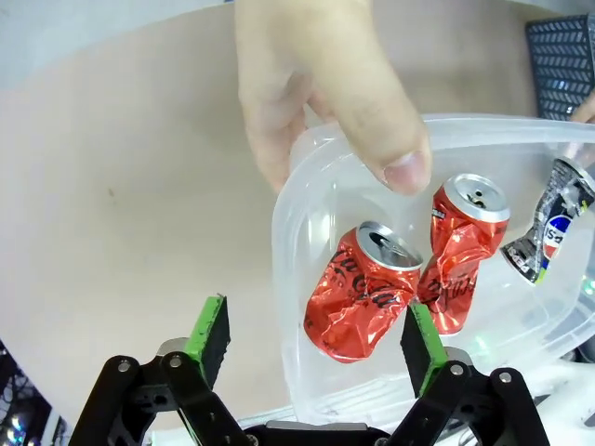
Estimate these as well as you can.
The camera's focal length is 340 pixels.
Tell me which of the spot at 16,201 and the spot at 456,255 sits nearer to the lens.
The spot at 456,255

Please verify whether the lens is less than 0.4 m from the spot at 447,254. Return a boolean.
True

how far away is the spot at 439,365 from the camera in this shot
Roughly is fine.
0.10 m

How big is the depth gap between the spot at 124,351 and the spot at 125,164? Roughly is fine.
0.09 m

